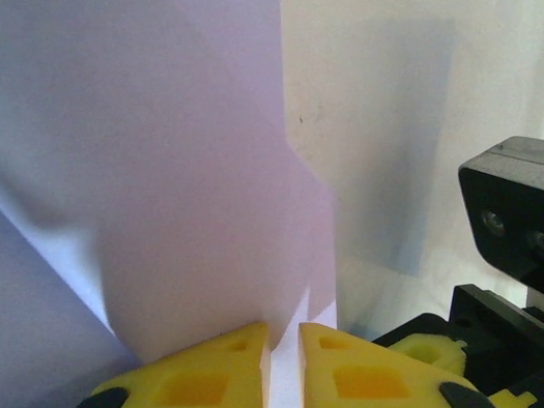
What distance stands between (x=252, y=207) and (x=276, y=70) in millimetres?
32

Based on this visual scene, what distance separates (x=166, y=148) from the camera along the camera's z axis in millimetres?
74

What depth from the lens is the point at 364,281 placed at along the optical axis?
163 mm

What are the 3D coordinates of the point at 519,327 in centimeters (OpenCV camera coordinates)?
(8.5, 4.3, 14.0)

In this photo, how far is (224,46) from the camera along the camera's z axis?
0.260 feet

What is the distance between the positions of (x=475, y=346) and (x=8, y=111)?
14.8cm

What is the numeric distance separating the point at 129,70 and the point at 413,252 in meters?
0.18

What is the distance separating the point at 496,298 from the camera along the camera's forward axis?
0.521ft

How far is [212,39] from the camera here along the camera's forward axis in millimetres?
77

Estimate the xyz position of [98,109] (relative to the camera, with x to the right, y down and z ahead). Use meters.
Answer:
(-0.026, -0.015, 0.062)

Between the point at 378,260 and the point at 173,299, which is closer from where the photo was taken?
the point at 173,299

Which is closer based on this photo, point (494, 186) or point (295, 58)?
point (295, 58)

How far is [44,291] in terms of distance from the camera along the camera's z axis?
0.201ft

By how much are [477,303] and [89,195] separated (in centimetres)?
14.6

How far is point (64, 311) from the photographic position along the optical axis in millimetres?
65

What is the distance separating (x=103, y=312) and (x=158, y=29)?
4.9 cm

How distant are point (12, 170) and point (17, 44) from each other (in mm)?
16

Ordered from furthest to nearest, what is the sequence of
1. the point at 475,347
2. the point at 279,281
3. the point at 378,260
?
the point at 378,260 → the point at 475,347 → the point at 279,281

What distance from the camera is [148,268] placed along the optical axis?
76 millimetres

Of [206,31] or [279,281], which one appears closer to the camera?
[206,31]

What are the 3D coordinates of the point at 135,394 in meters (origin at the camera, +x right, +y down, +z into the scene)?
(-0.021, 0.029, 0.063)

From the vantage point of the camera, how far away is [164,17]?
67mm

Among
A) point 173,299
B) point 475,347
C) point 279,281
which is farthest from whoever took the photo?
point 475,347
